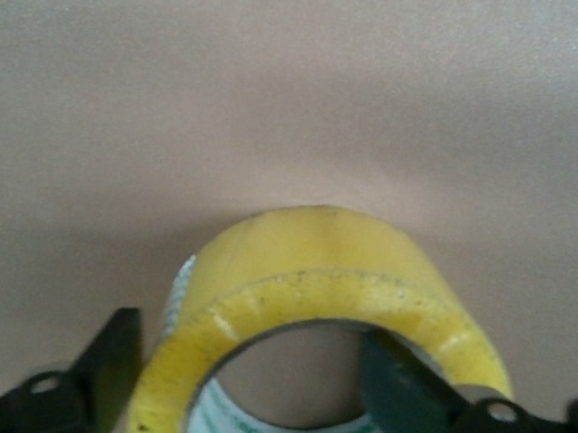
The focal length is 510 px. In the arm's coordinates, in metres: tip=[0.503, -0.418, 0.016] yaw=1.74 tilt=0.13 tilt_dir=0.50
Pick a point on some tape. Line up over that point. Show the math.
Tape: pixel (317, 288)
Going straight down, the gripper lands at: (257, 323)
Error right in the picture: about 0.016 m
Error up in the picture: about 0.038 m
Picture right, in the arm's axes = (cos(yaw), sin(yaw)) = (cos(1.74), sin(1.74)) = (-0.168, 0.986)
Picture up, in the arm's axes = (-sin(yaw), cos(yaw)) = (-0.986, -0.168)
Move = error right * picture right + error up * picture up = 0.016 * (-0.168, 0.986) + 0.038 * (-0.986, -0.168) = (-0.040, 0.009) m
Target = tip + move = (0.503, -0.418) + (-0.040, 0.009) = (0.463, -0.409) m
Distance to move = sqrt((-0.040)^2 + 0.009^2) = 0.041 m
Lined up before the move (within 0.02 m)? 0.041 >= 0.02, so no
